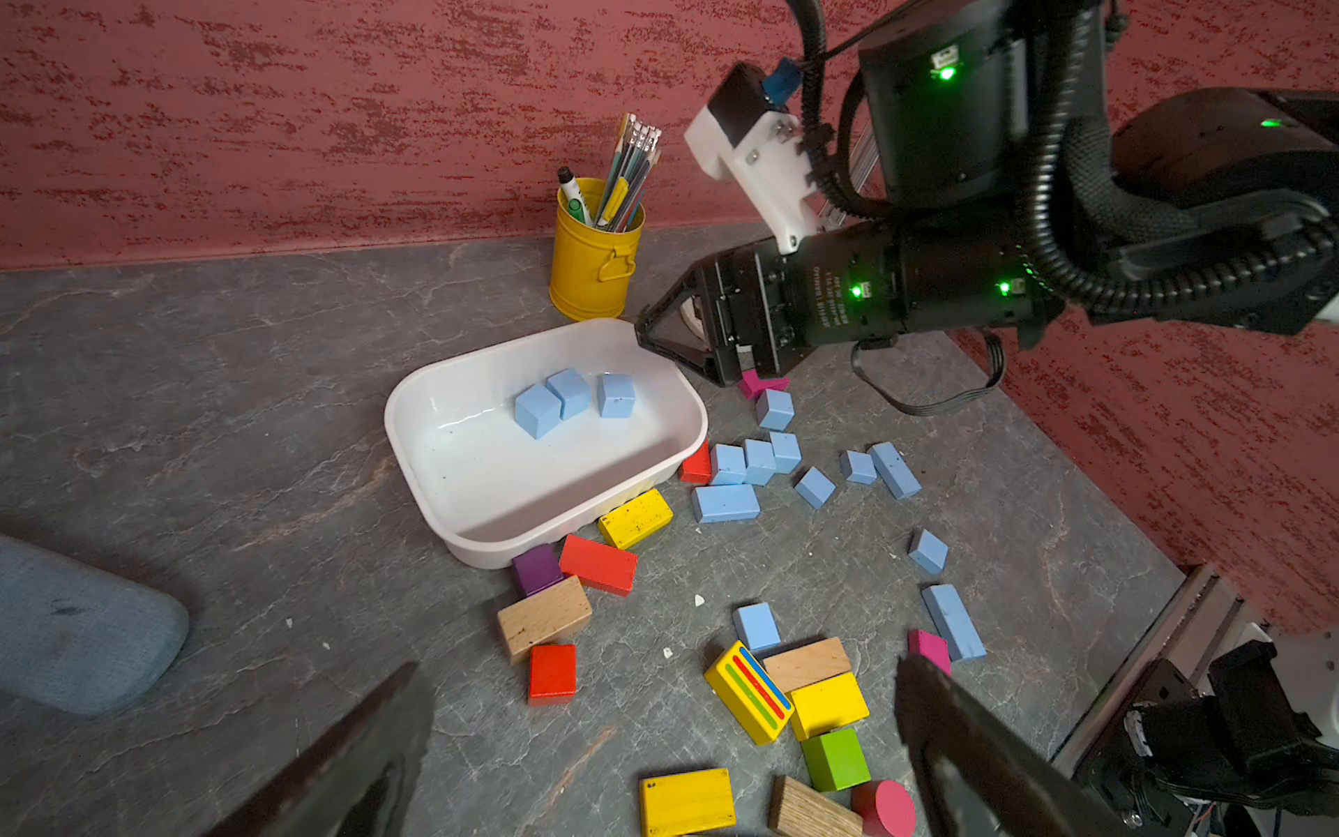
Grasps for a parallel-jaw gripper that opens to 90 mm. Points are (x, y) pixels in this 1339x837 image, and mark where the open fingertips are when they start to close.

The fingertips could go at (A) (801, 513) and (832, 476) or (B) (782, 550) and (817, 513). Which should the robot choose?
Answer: A

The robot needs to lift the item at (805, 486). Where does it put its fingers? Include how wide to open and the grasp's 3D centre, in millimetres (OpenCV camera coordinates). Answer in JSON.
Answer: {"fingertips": [[797, 510], [824, 468]], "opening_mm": 68, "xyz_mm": [154, 72, 491]}

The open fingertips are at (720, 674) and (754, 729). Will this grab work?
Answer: No

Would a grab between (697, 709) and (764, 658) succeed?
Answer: Yes

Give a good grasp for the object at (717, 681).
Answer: [[702, 654], [778, 748]]

